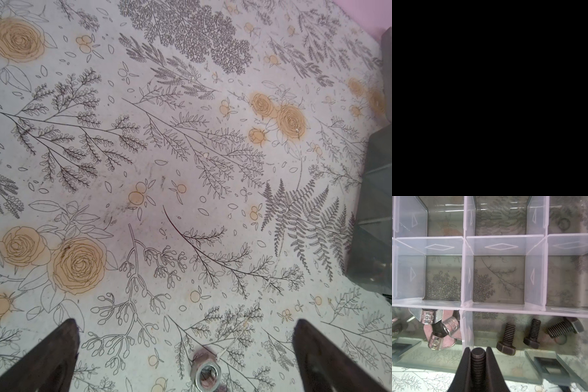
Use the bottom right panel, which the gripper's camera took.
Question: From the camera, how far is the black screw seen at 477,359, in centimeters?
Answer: 7.9

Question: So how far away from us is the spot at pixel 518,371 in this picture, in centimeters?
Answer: 12.3

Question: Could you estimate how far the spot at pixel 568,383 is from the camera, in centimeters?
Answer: 11.3

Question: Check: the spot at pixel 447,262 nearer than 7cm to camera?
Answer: no

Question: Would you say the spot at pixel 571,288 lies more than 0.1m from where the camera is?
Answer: yes

